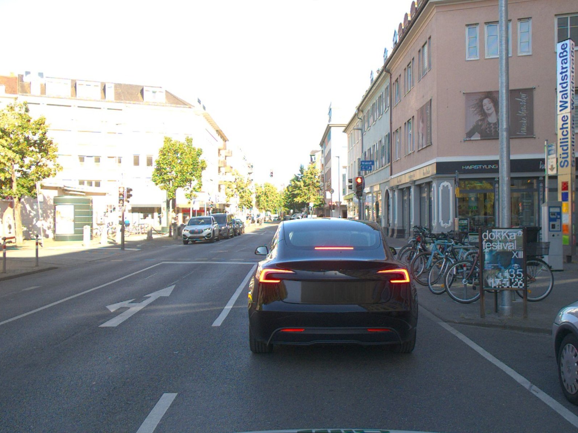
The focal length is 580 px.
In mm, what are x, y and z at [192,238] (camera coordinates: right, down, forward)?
(-5668, 1254, 34648)

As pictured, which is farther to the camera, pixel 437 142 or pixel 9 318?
pixel 437 142

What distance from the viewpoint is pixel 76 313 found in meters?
9.44

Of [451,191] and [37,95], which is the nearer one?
[451,191]

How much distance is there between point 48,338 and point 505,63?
7.24m

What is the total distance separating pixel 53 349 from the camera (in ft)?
22.4

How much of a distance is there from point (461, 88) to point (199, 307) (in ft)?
67.9

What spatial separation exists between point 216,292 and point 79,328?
3824 mm

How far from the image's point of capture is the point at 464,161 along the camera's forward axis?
26.6 metres

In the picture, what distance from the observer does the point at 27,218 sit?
40831 millimetres

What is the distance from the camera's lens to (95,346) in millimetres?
6905

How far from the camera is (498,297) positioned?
8.91m

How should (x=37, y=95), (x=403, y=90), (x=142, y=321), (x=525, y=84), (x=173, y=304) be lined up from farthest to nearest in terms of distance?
(x=37, y=95) > (x=403, y=90) > (x=525, y=84) > (x=173, y=304) > (x=142, y=321)

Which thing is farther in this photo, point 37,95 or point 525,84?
point 37,95

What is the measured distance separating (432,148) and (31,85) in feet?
214

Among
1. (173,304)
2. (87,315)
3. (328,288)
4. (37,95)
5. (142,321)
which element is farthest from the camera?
(37,95)

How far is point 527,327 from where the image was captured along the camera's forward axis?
7.78 meters

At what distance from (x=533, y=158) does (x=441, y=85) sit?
5261 mm

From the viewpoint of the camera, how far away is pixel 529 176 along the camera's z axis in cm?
2593

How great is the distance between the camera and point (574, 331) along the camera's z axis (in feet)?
16.2

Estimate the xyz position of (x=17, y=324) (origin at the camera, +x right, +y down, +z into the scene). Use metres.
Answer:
(-3.96, 1.50, 8.69)

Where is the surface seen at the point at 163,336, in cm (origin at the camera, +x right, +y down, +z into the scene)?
(-159, 145, 747)

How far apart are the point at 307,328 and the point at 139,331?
3094mm
